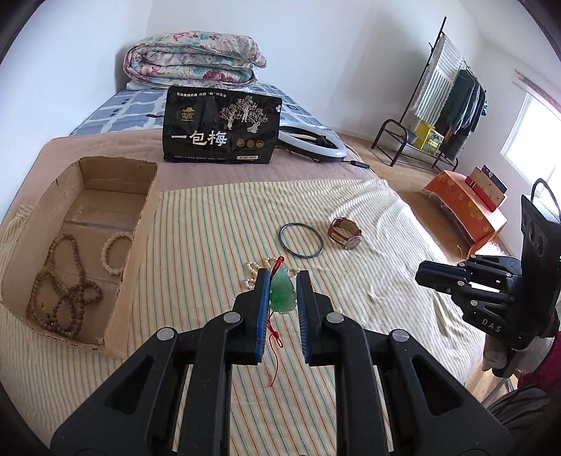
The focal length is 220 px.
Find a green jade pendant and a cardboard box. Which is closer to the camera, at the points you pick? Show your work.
Green jade pendant: at (283, 295), depth ~ 11.7 cm
Cardboard box: at (100, 196), depth ~ 25.4 cm
Compare the depths: 11.7 < 25.4
Answer: green jade pendant
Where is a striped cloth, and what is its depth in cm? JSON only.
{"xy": [207, 232], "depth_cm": 28.8}
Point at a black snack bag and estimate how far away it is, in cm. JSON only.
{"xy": [217, 125], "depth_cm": 37.9}
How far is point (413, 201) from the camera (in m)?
1.37
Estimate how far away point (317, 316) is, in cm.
8.2
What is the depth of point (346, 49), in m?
1.32
